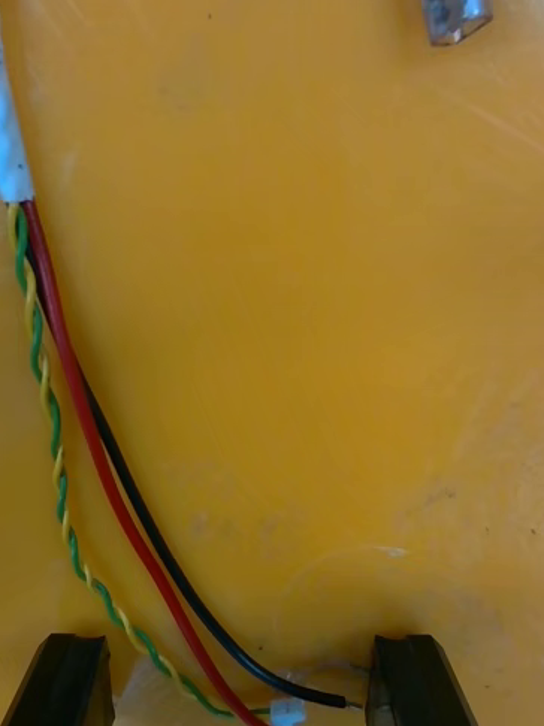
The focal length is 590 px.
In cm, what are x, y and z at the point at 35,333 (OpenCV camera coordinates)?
(-3.4, -0.4, 8.4)

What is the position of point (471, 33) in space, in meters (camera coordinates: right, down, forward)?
(0.024, -0.040, 0.073)

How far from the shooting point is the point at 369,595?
97 mm

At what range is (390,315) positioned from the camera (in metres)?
0.084

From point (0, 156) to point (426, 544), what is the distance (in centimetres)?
8.4

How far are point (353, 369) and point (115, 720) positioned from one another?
7.8cm

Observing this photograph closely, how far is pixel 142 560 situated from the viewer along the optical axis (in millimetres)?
95

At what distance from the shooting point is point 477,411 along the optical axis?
8.8 centimetres

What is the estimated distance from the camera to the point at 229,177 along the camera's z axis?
3.10 inches

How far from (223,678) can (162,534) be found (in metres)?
0.031

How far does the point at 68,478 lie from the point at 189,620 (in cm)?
3.2

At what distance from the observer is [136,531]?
0.307ft

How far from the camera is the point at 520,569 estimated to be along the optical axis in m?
0.095

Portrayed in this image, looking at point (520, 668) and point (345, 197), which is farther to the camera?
point (520, 668)

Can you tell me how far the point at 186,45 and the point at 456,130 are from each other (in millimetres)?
36

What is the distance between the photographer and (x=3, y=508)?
0.305 ft

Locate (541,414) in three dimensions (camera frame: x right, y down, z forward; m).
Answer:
(0.039, 0.008, 0.088)

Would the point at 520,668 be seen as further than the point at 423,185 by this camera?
Yes

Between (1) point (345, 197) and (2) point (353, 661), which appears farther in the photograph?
(2) point (353, 661)

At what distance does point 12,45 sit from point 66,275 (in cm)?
3.0

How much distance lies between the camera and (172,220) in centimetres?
8.0
